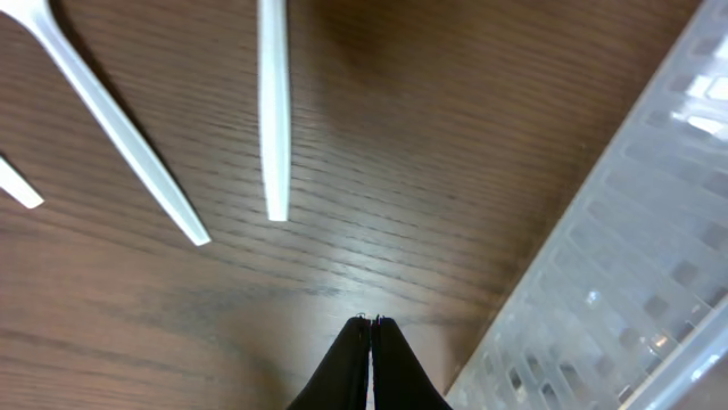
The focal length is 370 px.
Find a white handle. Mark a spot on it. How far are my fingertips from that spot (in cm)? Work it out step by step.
Where the fingertips would meet: pixel (363, 336), depth: about 9.5 cm
White handle: pixel (274, 92), depth: about 14.7 cm
Ahead = object depth - fingertip depth = 14.7 - 9.5 = 5.2 cm
Right of the fingertips: about -3.6 cm
Down from the fingertips: about -7.9 cm
Straight-line distance = sqrt(ahead^2 + right^2 + down^2) = sqrt(5.2^2 + (-3.6)^2 + (-7.9)^2) = 10.1 cm
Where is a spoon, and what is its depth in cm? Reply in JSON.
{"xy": [150, 166], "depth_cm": 15.7}
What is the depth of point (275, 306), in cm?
19.1
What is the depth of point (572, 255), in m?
0.178
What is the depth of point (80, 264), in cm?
17.6
